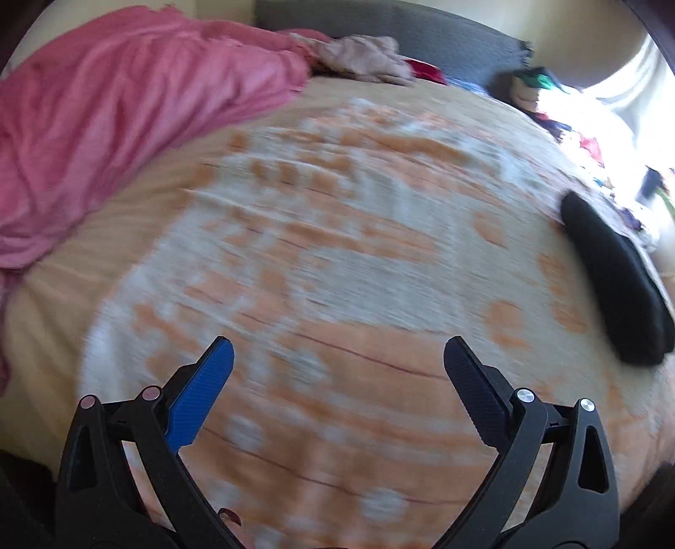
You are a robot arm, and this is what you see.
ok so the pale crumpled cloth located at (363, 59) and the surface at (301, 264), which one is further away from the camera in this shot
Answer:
The pale crumpled cloth located at (363, 59) is more distant.
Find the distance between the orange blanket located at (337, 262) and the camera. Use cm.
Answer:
It's about 19.7 centimetres away.
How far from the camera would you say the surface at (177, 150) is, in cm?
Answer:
Depth: 33.5 centimetres.
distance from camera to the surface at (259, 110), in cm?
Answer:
It's 45.4 centimetres away.
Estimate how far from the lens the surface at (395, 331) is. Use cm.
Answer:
Somewhere near 15.8 centimetres.
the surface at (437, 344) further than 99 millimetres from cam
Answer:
Yes
